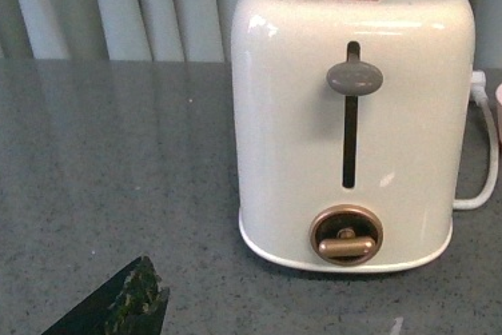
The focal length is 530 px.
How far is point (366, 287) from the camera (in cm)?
30.7
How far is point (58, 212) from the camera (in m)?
0.37
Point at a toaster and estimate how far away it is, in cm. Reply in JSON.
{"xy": [351, 71], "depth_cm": 22.5}
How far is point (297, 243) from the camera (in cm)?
28.9
